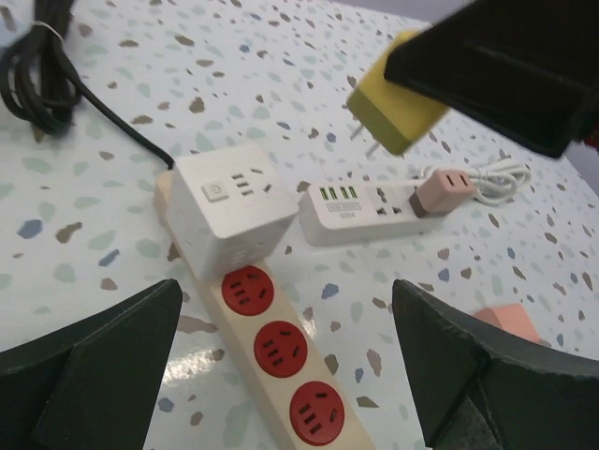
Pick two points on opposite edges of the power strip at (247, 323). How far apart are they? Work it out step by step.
Physical size ≈ 5.1 cm
Endpoints: (223, 337), (288, 300)
Apparent size = √((288 − 223)² + (337 − 300)²) = 75 px
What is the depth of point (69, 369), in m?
0.077
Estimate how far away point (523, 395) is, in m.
0.061
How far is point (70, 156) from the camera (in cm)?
28.4
